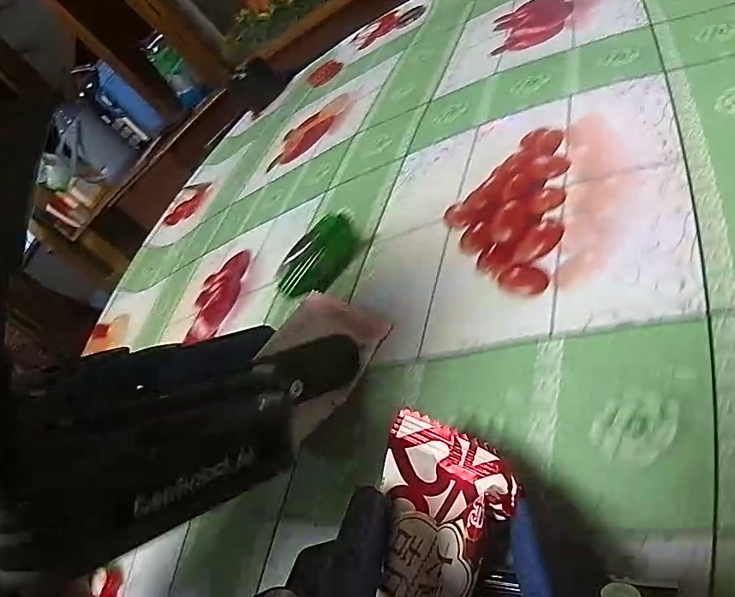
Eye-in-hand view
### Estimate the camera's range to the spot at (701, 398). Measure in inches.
Approximately 4.1 in.

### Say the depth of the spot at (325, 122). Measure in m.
Approximately 0.418 m.

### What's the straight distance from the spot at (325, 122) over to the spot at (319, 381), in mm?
Approximately 300 mm.

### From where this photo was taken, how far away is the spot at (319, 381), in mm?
Approximately 172 mm.

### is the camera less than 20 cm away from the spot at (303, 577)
Yep.

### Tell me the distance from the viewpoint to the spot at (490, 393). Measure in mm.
Approximately 147 mm.

